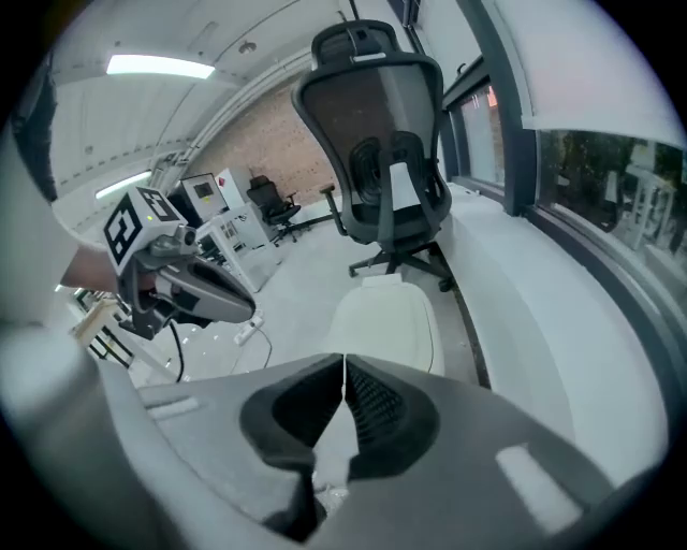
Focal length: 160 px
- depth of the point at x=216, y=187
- 1.31 m
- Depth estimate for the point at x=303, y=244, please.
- 2.14 m
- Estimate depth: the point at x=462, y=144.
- 0.94 m
